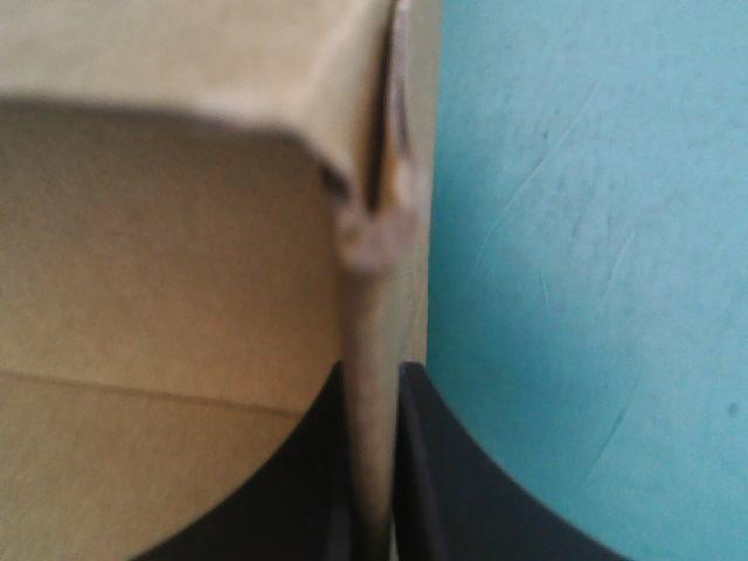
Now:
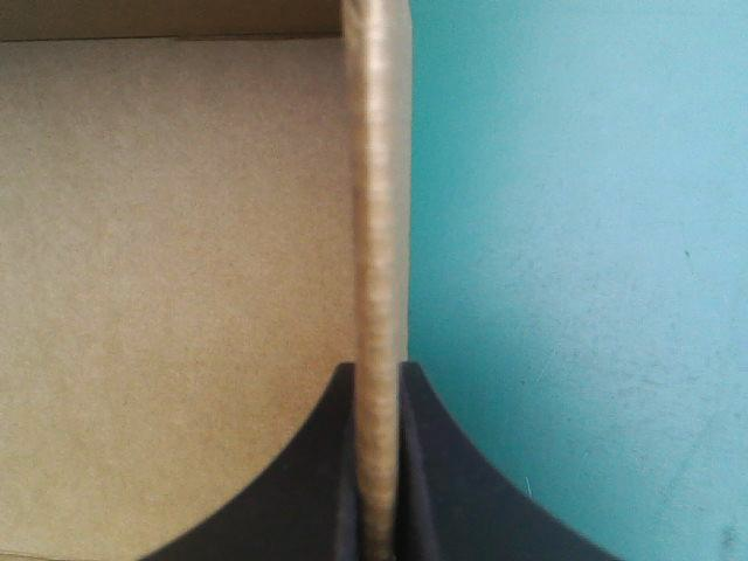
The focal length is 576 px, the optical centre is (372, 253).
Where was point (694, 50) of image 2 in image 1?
out of view
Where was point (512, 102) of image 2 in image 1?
out of view
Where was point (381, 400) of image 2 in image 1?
moved
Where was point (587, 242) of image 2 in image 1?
out of view
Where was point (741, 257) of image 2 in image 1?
out of view
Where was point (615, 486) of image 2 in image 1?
[667, 244]
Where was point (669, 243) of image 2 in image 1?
out of view
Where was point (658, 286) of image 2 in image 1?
out of view
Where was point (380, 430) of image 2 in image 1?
moved
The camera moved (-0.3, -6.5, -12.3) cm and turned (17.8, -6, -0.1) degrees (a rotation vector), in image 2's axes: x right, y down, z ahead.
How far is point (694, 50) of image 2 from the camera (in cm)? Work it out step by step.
In image 1: out of view, so can't triangulate
Depth by eye ≈ 36.0 cm
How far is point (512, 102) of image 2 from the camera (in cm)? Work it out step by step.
In image 1: out of view, so can't triangulate
Depth by eye ≈ 38.8 cm
